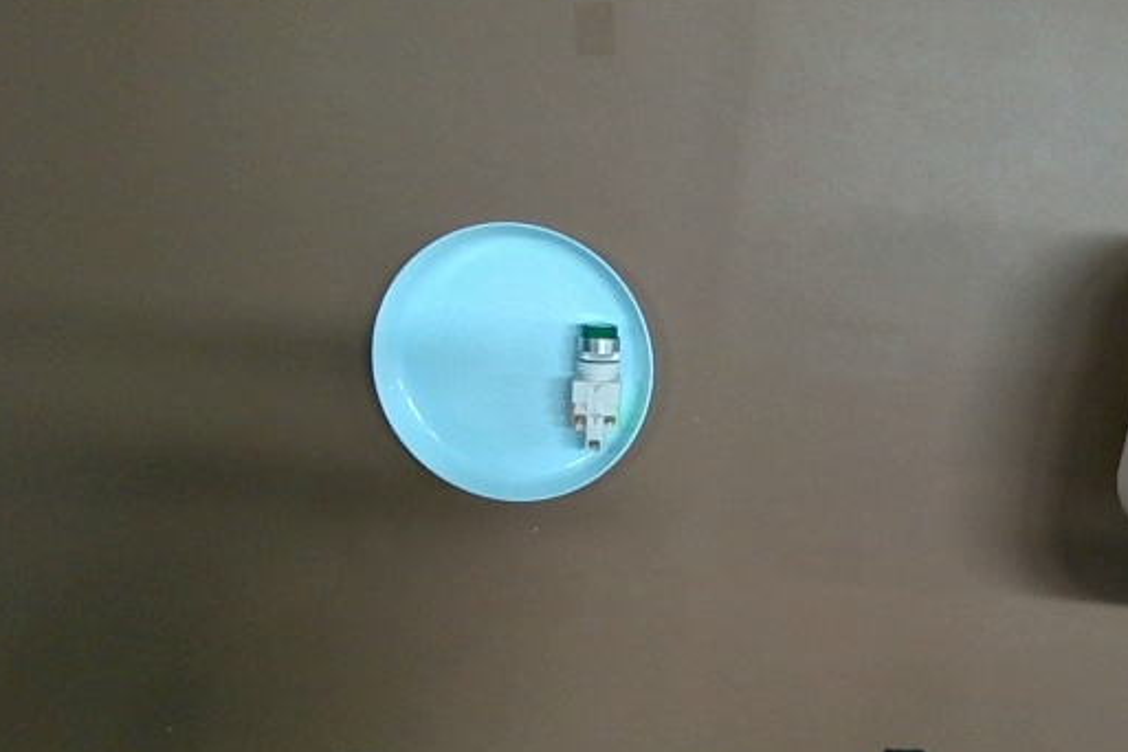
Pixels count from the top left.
the light blue plate located at (484, 311) how wide
A. 186 mm
B. 130 mm
A.

